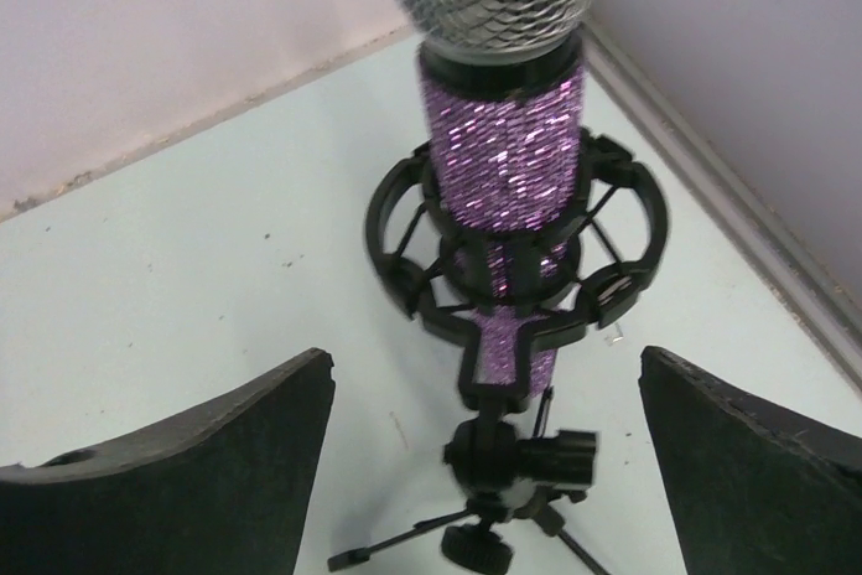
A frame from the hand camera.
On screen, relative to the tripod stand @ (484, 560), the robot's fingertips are higher.
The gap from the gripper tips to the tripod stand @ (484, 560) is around 0.066 meters.
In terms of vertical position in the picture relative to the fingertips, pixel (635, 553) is further down.
